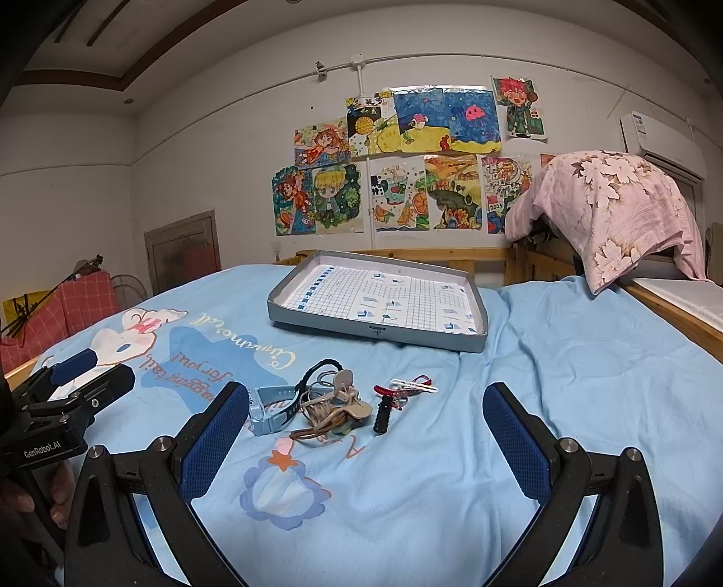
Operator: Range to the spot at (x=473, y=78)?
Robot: From the viewpoint of this photo, the spot at (x=473, y=78) is 955 mm away.
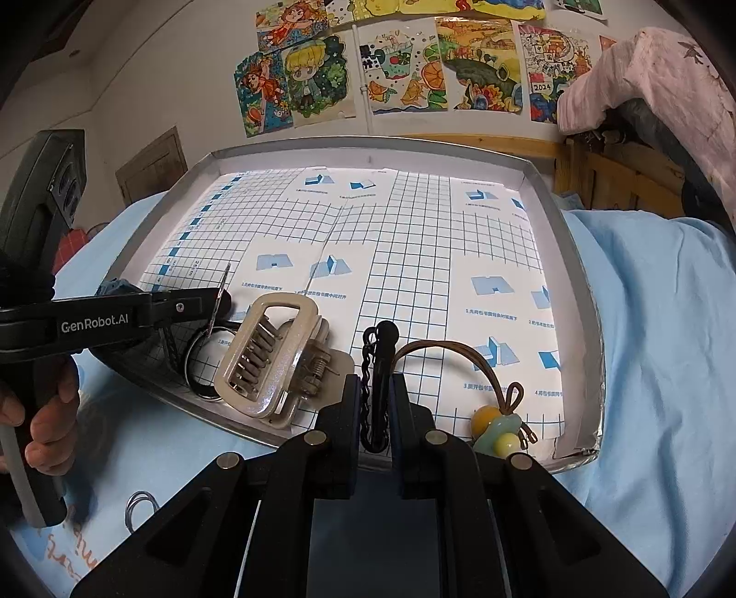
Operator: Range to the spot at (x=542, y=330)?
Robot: From the viewpoint of this photo, the spot at (x=542, y=330) is 145 mm away.
